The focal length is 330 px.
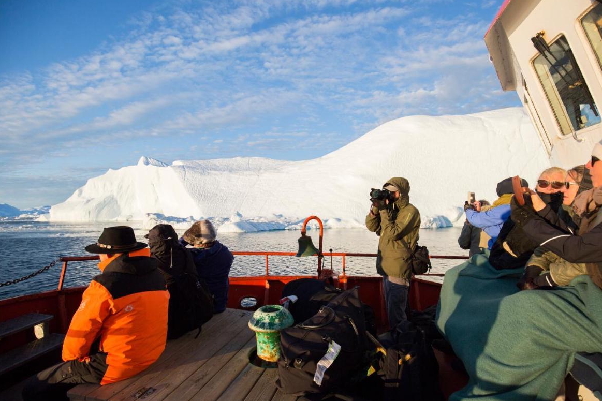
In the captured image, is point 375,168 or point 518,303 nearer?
point 518,303

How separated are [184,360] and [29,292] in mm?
16551

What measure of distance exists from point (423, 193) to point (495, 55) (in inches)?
1637

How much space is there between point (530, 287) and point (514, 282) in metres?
0.45

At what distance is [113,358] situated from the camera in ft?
6.76

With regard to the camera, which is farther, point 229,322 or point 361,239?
point 361,239

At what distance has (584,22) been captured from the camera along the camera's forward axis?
2.90 m

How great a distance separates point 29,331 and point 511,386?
418cm

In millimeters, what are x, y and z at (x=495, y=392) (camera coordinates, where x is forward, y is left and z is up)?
(1700, -1032, -1020)

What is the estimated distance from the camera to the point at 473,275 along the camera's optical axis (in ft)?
8.91

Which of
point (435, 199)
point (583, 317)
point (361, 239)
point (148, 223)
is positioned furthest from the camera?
point (435, 199)

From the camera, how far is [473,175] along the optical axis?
4463cm

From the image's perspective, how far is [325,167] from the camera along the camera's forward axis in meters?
53.6

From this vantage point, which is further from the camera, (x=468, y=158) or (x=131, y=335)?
(x=468, y=158)

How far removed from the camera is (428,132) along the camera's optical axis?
5188cm

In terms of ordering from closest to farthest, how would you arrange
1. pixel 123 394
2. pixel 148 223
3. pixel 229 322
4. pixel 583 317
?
1. pixel 583 317
2. pixel 123 394
3. pixel 229 322
4. pixel 148 223

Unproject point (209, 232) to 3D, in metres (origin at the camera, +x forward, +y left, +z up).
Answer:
(3.33, 0.91, -0.32)

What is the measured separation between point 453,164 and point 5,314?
166ft

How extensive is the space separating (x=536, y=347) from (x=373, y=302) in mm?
2795

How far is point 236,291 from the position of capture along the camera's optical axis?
465 centimetres

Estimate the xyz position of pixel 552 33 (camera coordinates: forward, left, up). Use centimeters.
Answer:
(327, -254, 169)

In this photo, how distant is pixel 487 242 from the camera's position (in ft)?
11.9

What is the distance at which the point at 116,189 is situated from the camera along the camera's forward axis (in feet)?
201
